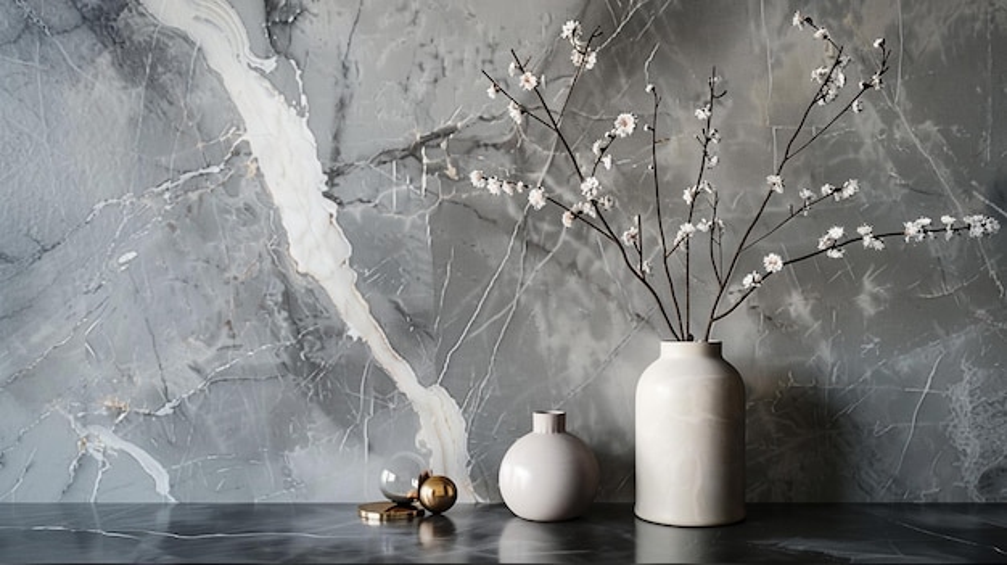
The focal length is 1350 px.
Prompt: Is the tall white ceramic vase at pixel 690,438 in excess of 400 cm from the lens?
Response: No.

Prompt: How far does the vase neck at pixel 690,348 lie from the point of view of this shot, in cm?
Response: 179.7 cm.

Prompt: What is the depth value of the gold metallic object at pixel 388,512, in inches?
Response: 71.9 in.

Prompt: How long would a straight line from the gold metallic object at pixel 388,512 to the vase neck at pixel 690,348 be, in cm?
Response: 46.2 cm.

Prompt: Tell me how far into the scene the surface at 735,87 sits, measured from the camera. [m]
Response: 1.951 m.

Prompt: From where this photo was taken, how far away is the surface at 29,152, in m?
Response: 1.968 m.

